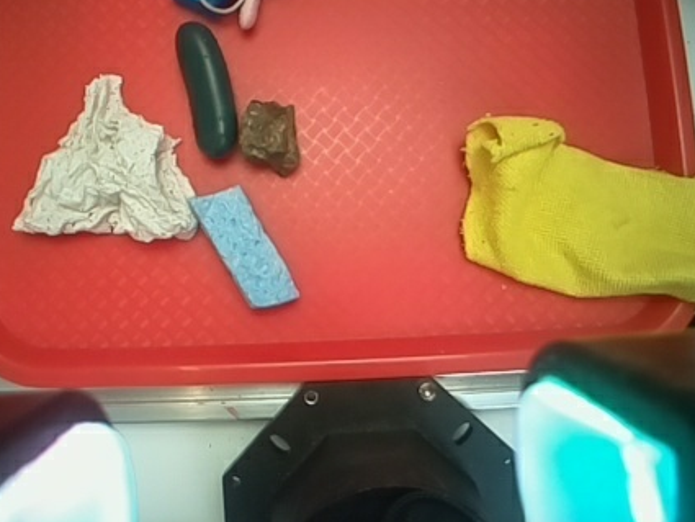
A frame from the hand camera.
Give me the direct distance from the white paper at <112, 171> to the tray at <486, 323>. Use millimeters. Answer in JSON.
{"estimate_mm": 211}
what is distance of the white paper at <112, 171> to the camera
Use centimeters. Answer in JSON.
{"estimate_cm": 26.9}
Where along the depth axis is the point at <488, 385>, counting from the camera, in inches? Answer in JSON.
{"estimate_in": 11.2}
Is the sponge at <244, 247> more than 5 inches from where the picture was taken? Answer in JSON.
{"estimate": true}
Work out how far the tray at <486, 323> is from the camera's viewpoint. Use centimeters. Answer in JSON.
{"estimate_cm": 29.2}
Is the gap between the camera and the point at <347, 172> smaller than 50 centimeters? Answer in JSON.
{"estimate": true}
